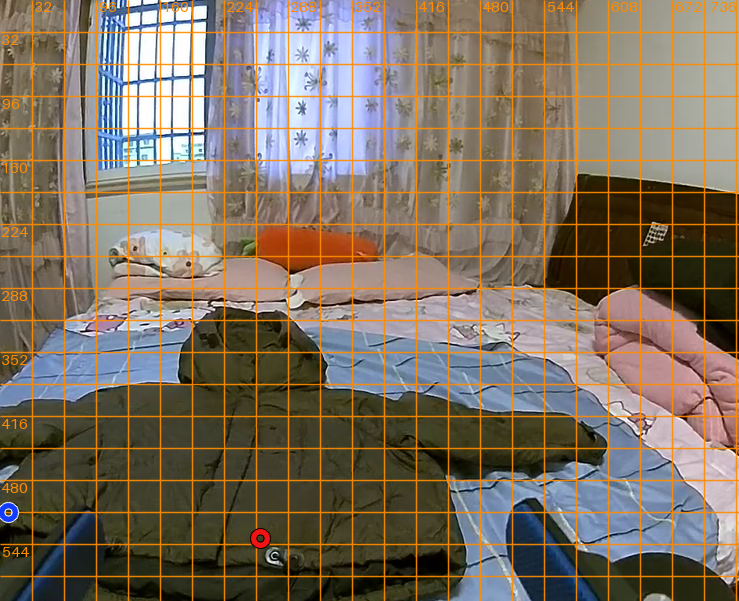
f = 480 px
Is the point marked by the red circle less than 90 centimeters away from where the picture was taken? yes
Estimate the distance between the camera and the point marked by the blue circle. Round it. ~40 centimeters
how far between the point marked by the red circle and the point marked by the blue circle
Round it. ~31 centimeters
